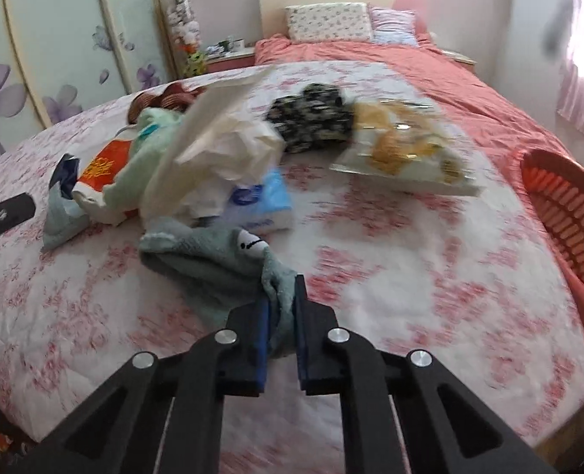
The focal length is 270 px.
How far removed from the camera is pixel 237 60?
170.4 cm

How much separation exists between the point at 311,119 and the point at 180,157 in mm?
108

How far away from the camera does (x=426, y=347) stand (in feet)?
0.372

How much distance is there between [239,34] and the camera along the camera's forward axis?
5.927ft

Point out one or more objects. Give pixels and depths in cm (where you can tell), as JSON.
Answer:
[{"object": "white tissue bag", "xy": [231, 141], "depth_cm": 13.8}, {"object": "black patterned cloth", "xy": [309, 119], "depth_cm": 19.3}, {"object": "blue tissue pack", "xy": [259, 202], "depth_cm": 15.8}, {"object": "snack bag", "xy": [405, 146], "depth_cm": 15.9}, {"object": "orange plastic basket", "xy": [579, 233]}, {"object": "green cloth", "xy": [144, 154], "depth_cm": 14.7}]

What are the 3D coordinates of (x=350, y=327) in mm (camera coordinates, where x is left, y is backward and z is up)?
(-29, -125, -45)

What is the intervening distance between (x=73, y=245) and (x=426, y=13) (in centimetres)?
288.9

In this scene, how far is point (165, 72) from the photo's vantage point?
5.985 feet

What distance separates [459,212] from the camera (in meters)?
0.167

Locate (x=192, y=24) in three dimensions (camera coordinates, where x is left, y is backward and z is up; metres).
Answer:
(0.809, -1.577, 1.750)

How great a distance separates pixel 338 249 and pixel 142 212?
123 mm

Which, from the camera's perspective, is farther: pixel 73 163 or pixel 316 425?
pixel 73 163

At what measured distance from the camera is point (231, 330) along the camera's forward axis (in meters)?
0.079

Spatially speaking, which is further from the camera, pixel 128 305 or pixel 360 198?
pixel 360 198

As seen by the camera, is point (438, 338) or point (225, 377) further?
point (438, 338)

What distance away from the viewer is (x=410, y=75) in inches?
44.44

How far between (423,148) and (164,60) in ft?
8.210

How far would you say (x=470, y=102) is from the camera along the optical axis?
888 mm
